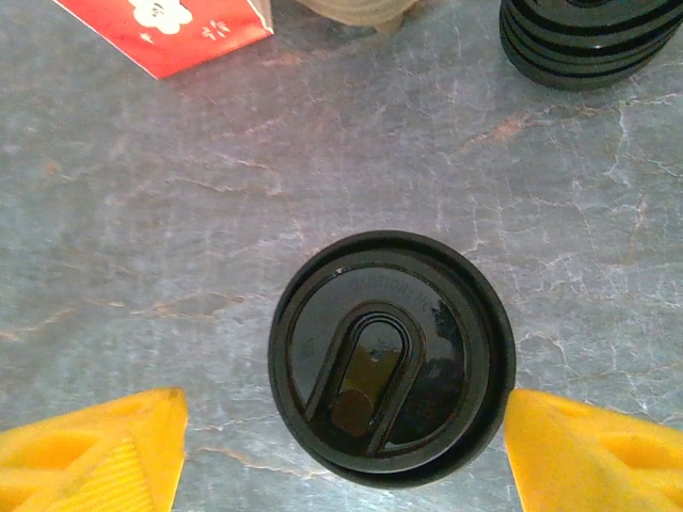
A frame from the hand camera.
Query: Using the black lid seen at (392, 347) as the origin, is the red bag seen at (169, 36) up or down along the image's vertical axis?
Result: up
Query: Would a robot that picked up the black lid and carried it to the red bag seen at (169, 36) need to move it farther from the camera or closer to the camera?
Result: farther
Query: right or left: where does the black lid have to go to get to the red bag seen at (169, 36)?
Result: left
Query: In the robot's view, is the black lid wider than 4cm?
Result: yep
